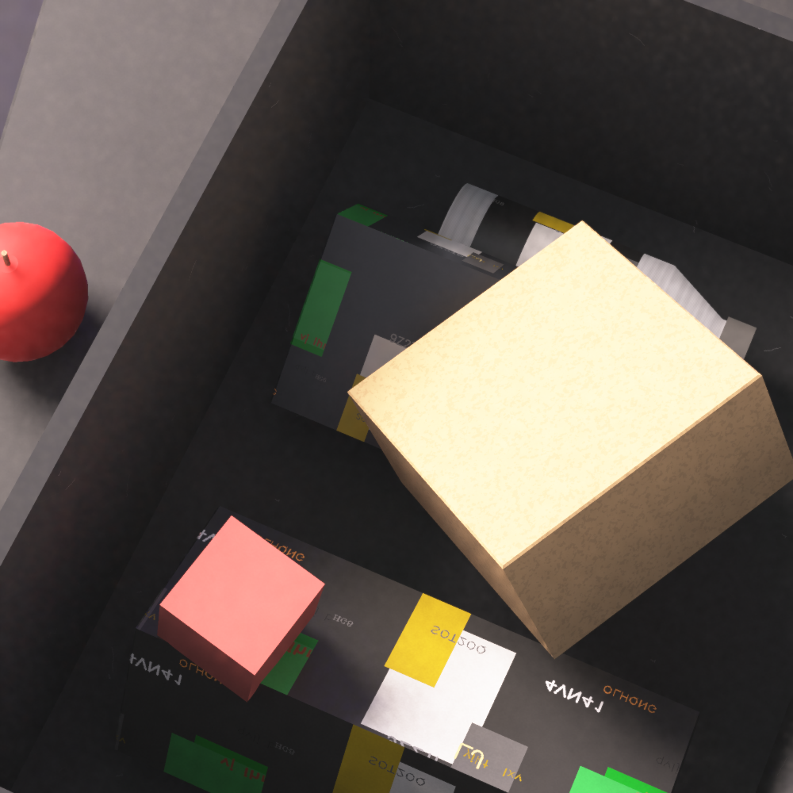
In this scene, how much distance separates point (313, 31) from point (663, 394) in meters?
0.213

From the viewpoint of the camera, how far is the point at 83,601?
2.762 ft

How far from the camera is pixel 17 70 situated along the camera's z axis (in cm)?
191.9

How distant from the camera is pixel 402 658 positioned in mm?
791

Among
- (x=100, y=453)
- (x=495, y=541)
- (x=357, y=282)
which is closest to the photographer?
(x=495, y=541)

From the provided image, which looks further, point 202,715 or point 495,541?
point 202,715

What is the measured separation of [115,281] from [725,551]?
300 mm

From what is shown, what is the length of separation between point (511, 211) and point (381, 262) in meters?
0.073

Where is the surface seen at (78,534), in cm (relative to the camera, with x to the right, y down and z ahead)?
(-12.2, 5.3, 79.3)

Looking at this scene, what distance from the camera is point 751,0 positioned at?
1008mm

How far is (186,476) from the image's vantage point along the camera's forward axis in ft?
2.968

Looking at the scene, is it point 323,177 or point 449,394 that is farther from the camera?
point 323,177

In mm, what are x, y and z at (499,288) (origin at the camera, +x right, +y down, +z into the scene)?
(40, -42, 809)

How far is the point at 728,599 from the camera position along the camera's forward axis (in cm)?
88.8

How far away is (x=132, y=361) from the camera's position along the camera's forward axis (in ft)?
2.523

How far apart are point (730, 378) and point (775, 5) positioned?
333mm

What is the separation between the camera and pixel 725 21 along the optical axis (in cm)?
80.7
